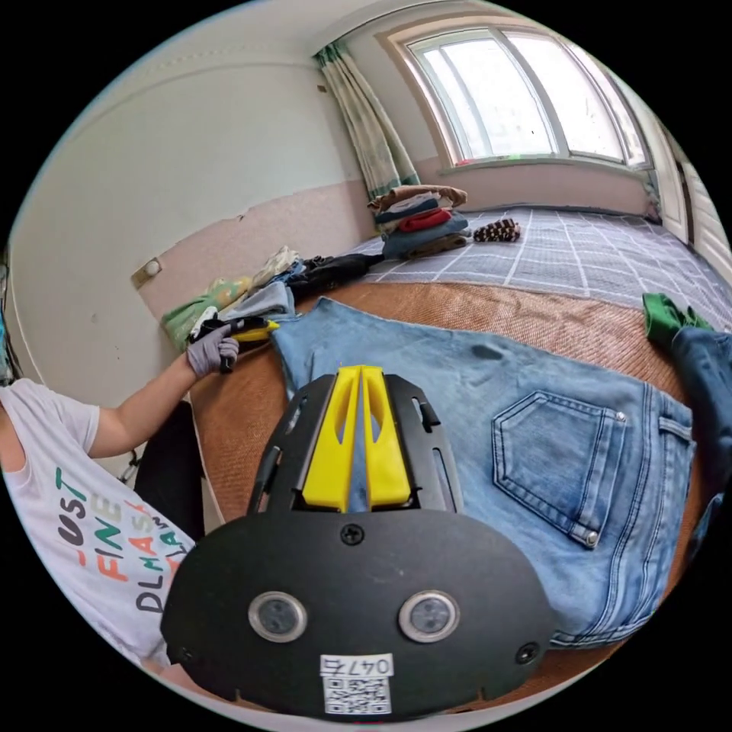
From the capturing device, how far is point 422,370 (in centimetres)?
42.1

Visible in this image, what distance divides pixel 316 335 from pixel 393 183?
2620mm

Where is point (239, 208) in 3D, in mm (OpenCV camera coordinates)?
(-1227, -1573, 1463)

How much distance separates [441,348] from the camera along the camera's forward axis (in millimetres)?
458

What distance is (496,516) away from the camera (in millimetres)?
195

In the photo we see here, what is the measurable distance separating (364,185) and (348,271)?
7.880 feet

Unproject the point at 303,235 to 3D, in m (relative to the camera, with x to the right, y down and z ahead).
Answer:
(-0.706, -1.508, 1.996)

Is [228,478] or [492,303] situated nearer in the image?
[228,478]

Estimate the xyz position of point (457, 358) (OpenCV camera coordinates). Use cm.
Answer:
(18.2, -3.2, 41.8)

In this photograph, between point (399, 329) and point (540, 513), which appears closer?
point (540, 513)

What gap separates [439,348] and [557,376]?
0.251 meters

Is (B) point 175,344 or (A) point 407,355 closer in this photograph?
(A) point 407,355

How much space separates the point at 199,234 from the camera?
1298mm

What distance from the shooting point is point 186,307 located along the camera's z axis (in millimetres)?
1319

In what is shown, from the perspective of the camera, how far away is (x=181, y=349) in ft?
3.945

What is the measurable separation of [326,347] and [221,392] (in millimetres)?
472

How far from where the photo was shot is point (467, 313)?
56.7 centimetres

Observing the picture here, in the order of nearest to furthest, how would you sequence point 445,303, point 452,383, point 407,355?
point 452,383 → point 407,355 → point 445,303

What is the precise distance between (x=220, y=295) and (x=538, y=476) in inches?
73.48

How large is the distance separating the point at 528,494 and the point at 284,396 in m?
0.549

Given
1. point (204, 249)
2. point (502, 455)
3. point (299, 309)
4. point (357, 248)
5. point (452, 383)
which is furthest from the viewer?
point (357, 248)

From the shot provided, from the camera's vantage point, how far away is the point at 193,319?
1.235 metres

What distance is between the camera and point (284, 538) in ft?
0.148
